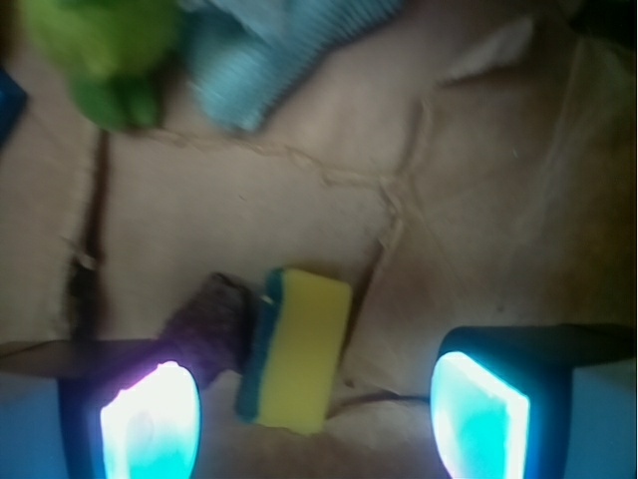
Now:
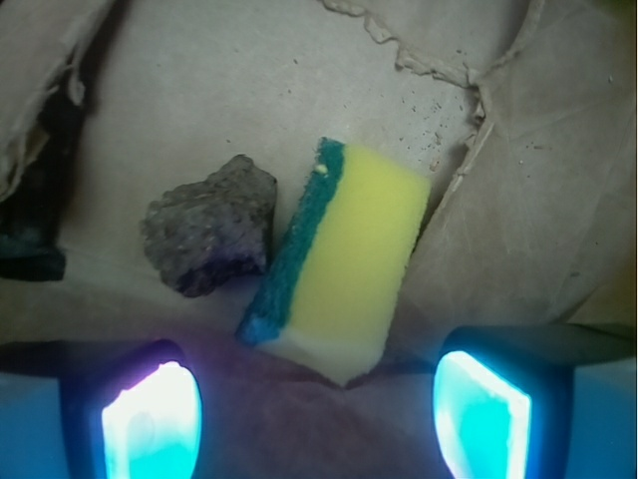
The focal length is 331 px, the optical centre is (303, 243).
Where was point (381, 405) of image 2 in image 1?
[353, 428]
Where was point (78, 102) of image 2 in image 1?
[89, 267]
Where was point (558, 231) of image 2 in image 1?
[480, 281]
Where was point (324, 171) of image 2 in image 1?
[270, 301]
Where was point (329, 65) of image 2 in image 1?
[268, 193]
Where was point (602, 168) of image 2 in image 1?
[514, 226]
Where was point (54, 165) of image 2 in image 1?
[86, 307]
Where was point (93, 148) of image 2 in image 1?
[110, 288]
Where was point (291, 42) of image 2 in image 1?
[236, 183]
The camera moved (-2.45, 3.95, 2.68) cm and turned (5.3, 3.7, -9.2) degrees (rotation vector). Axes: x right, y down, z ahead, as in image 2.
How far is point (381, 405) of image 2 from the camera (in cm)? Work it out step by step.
In image 1: (353, 428)
Lens distortion: small
Corrected for the turn = (353, 428) rotated by (-5.3, -3.7, 9.2) degrees = (299, 474)
Parallax in x = 299 - 381 = -82 px
Pixels from centre = 299 - 303 = -4 px
Depth = (focal length · move right - pixels from centre · move ahead) / parallax = (331 · (-2.45) - (-4) · 2.68) / (-82) = (-810.95 - (-10.72)) / (-82) = -800.23 / (-82) = 9.8 cm
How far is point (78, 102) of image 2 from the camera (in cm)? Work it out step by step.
In image 1: (89, 267)
Lens distortion: too large to triangulate
Depth by eye ≈ 7.6 cm
